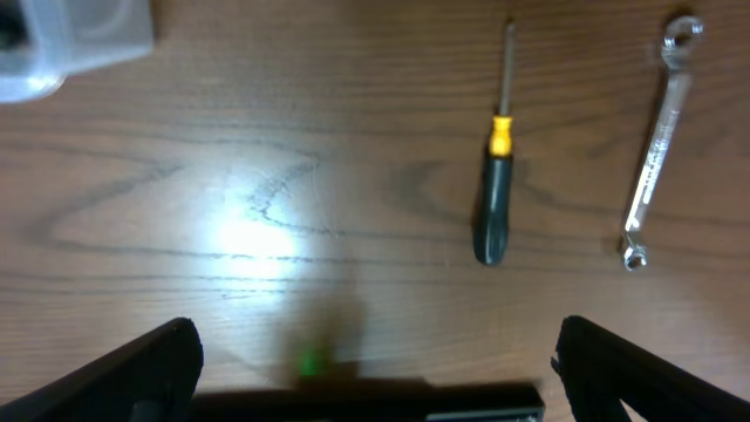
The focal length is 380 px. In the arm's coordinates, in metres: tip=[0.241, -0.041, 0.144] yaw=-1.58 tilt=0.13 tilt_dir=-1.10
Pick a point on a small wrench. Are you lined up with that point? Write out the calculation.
Small wrench: pixel (683, 34)
Going straight down, the gripper lands at: (344, 174)
Error right in the picture ≈ 0.200 m
Error up in the picture ≈ 0.083 m
Picture right, in the arm's axes = (cos(yaw), sin(yaw)) = (cos(-1.58), sin(-1.58)) = (-0.009, -1.000)
Picture up, in the arm's axes = (-sin(yaw), cos(yaw)) = (1.000, -0.009)
Move = error right · picture right + error up · picture up = 0.200 · (-0.009, -1.000) + 0.083 · (1.000, -0.009) = (0.081, -0.201) m
Goal = tip + move = (0.241, -0.041) + (0.081, -0.201) = (0.322, -0.242) m
Distance to move = √(0.081² + (-0.201)²) = 0.217 m
Lined up (within 0.02 m)? 0.217 ≥ 0.02, so no
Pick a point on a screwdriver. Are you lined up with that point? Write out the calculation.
Screwdriver: pixel (490, 229)
Going straight down, the gripper lands at: (344, 174)
Error right in the picture ≈ 0.092 m
Error up in the picture ≈ -0.033 m
Picture right, in the arm's axes = (cos(yaw), sin(yaw)) = (cos(-1.58), sin(-1.58)) = (-0.009, -1.000)
Picture up, in the arm's axes = (-sin(yaw), cos(yaw)) = (1.000, -0.009)
Move = error right · picture right + error up · picture up = 0.092 · (-0.009, -1.000) + (-0.033) · (1.000, -0.009) = (-0.034, -0.092) m
Goal = tip + move = (0.241, -0.041) + (-0.034, -0.092) = (0.207, -0.133) m
Distance to move = √((-0.034)² + (-0.092)²) = 0.098 m
Lined up (within 0.02 m)? 0.098 ≥ 0.02, so no
